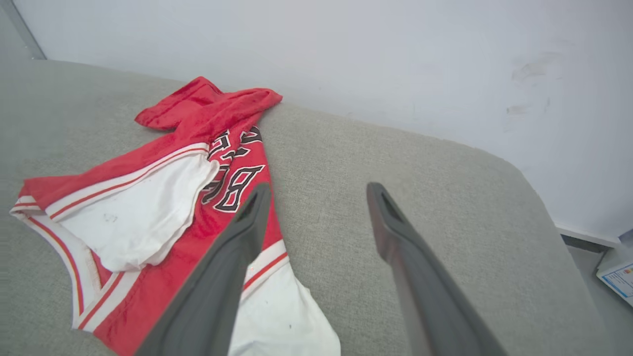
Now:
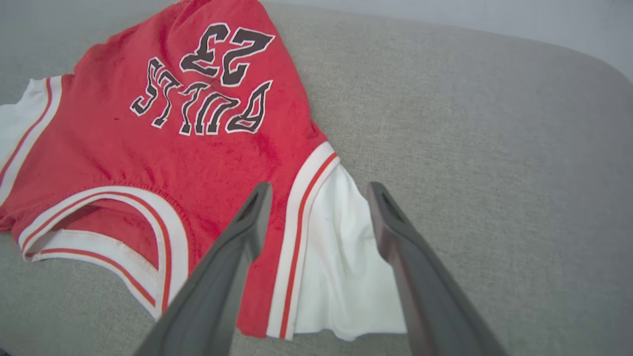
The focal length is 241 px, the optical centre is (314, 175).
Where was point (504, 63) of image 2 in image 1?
[422, 163]
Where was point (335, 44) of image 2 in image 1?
[288, 139]
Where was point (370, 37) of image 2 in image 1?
[318, 136]
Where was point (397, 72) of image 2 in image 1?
[338, 168]
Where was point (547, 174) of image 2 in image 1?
[453, 261]
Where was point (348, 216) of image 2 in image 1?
[283, 306]
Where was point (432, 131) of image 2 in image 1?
[362, 222]
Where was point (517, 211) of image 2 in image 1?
hidden
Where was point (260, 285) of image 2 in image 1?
out of view
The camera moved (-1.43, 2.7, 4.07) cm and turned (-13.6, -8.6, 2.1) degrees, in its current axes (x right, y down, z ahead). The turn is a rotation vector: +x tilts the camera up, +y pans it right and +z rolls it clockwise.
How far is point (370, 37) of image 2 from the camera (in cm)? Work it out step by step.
In image 1: (318, 136)
Lens distortion: small
Without the rotation = (318, 136) rotated by (13.6, 8.6, -2.1) degrees = (354, 72)
Shift in y = 72 - 37 = 35 px
Pixels from centre = 72 - 175 = -103 px
Depth = (focal length × move down - pixels from centre × move ahead) / shift = (241 × 2.7 - (-103) × 4.07) / 35 = (650.7 - (-419.21)) / 35 = 1069.91 / 35 = 30.6 cm
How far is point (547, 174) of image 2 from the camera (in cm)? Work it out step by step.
In image 1: (453, 261)
Lens distortion: too large to triangulate
Depth ≈ 19.8 cm
